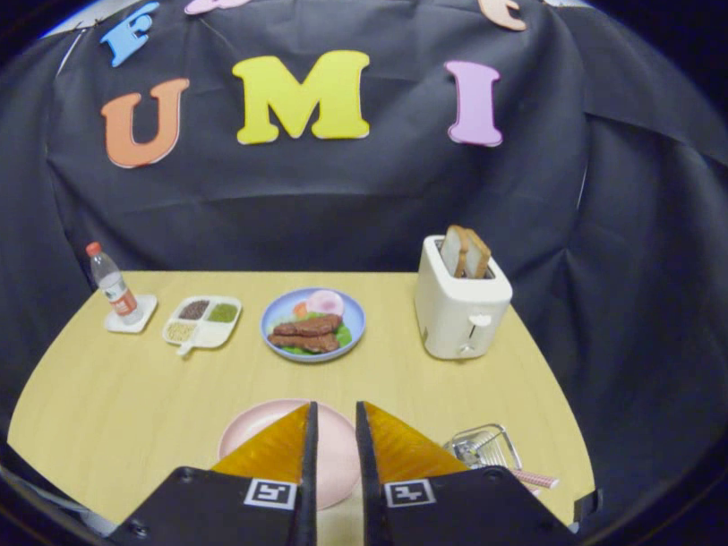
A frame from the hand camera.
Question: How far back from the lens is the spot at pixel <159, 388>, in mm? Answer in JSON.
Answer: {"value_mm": 368}

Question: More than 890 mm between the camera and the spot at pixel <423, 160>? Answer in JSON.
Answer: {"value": false}

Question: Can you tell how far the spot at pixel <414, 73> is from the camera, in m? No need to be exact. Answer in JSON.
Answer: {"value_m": 0.54}

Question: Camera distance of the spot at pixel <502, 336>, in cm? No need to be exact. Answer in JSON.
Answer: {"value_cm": 54}

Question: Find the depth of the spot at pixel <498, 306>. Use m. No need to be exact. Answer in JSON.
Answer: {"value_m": 0.41}

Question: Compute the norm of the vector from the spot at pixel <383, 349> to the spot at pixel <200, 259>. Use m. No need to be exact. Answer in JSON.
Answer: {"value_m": 0.62}

